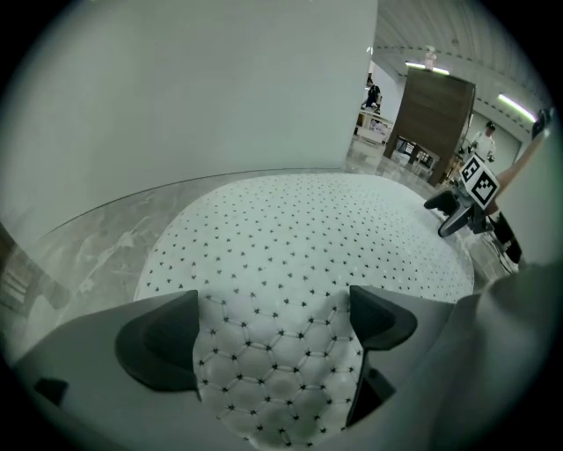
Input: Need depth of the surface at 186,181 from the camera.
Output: 22.3 cm from the camera.
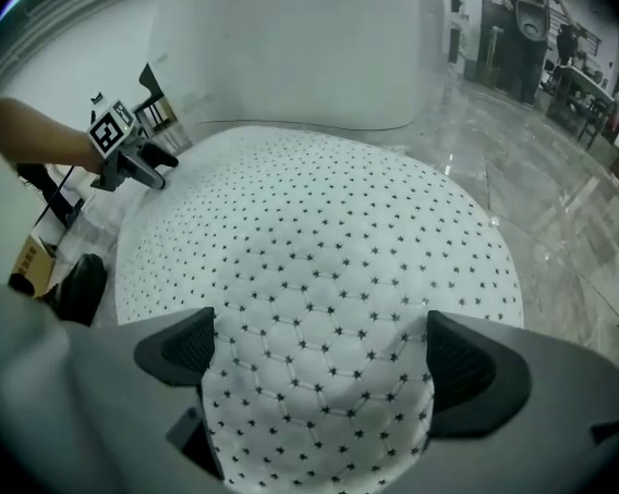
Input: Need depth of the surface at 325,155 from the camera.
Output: 19.2 cm from the camera.
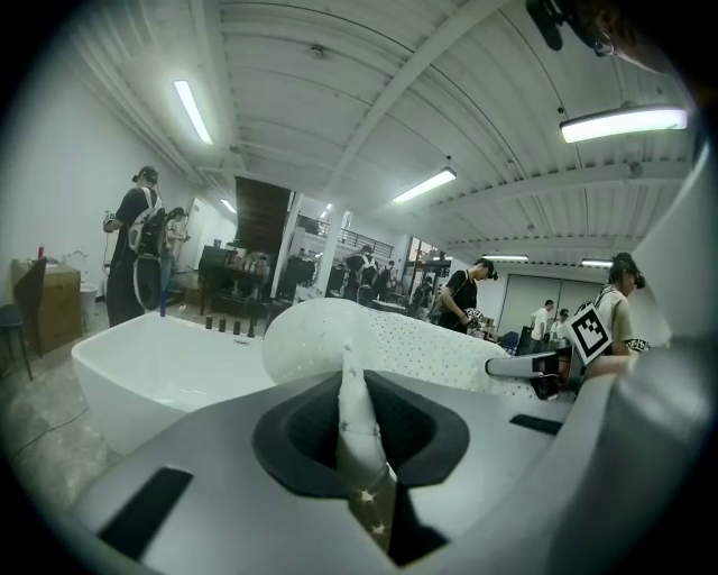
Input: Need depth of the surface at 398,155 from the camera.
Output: 187.0 cm from the camera.
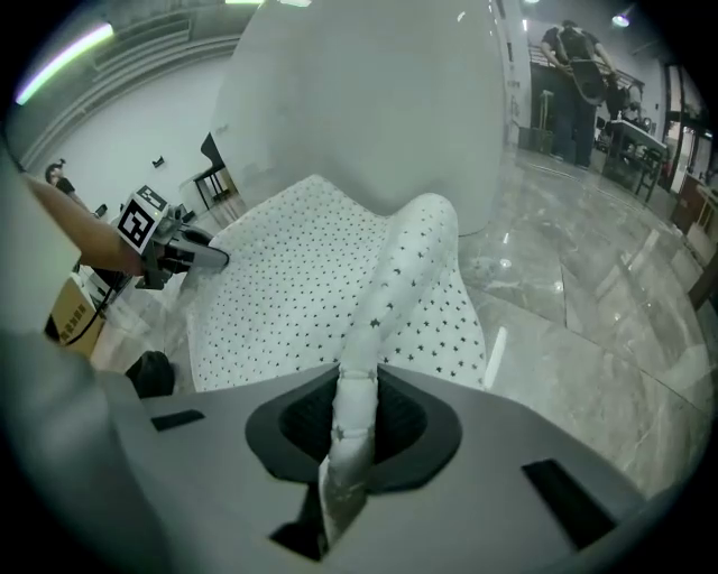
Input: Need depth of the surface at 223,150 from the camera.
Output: 66.9 cm from the camera.
